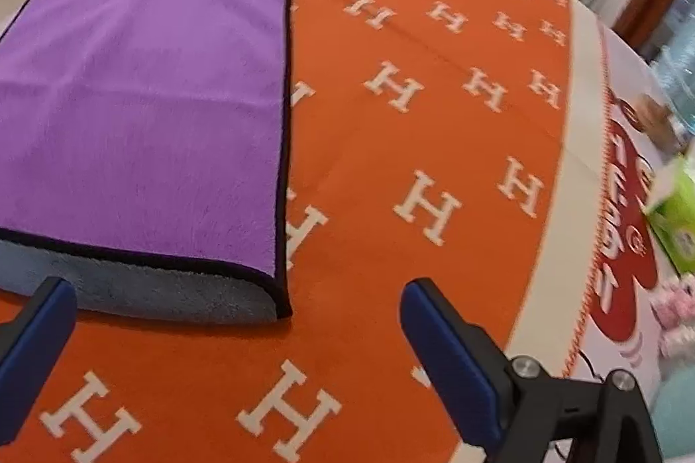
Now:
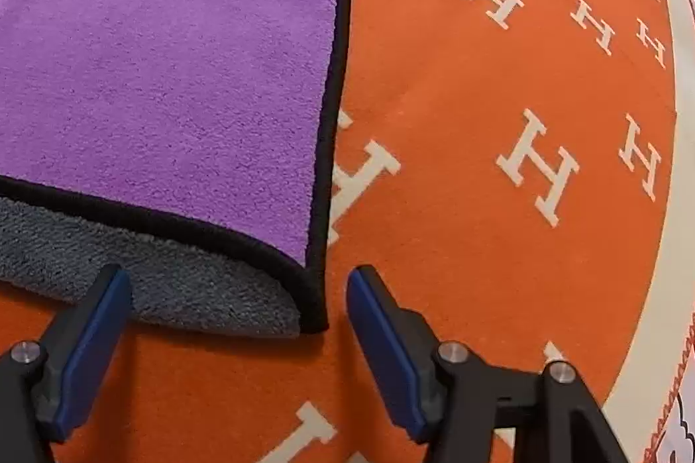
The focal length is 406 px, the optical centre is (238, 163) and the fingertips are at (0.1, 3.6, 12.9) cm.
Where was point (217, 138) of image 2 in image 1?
[216, 212]
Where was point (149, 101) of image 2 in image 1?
[170, 192]
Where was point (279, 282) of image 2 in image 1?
[262, 288]
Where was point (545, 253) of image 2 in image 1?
[433, 262]
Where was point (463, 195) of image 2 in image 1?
[371, 232]
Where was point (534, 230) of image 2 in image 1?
[424, 249]
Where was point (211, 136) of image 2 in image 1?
[212, 212]
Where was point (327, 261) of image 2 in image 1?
[287, 278]
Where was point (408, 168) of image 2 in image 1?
[333, 219]
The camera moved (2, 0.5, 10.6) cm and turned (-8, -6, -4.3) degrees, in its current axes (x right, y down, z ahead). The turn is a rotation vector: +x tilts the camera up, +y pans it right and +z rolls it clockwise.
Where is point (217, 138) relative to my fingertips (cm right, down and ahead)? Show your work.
Same point in image 1: (216, 212)
Lens distortion: small
Corrected for the turn = (216, 212) rotated by (8, 6, 4.3) degrees = (257, 155)
Parallax in x = 257 - 217 = 40 px
Pixels from centre = 257 - 238 = 19 px
Depth = (focal length · move right - pixels from centre · move ahead) / parallax = (406 · 2 - 19 · 10.6) / 40 = (812 - 201.4) / 40 = 610.6 / 40 = 15.3 cm
Right of the camera = (x - centre x) · depth / focal length = (217 - 238) · 15.3 / 406 = -0.8 cm
Down from the camera = (y - centre y) · depth / focal length = (138 - 163) · 15.3 / 406 = -0.9 cm
From the fingertips = (right, down, depth) - fingertips = (-0.8, -0.9, 15.3) - (0.1, 3.6, 12.9) = (-0.9, -4.5, 2.4) cm
Between the fingers? no
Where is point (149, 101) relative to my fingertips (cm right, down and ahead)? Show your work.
Same point in image 1: (170, 192)
Lens distortion: small
Corrected for the turn = (170, 192) rotated by (8, 6, 4.3) degrees = (213, 132)
Parallax in x = 213 - 149 = 64 px
Pixels from centre = 213 - 238 = -25 px
Depth = (focal length · move right - pixels from centre · move ahead) / parallax = (406 · 2 - (-25) · 10.6) / 64 = (812 - (-265)) / 64 = 1077 / 64 = 16.8 cm
Right of the camera ≈ -3.8 cm
Down from the camera ≈ -2.7 cm
From the fingertips = (right, down, depth) - fingertips = (-3.8, -2.7, 16.8) - (0.1, 3.6, 12.9) = (-3.9, -6.3, 3.9) cm
Between the fingers? no
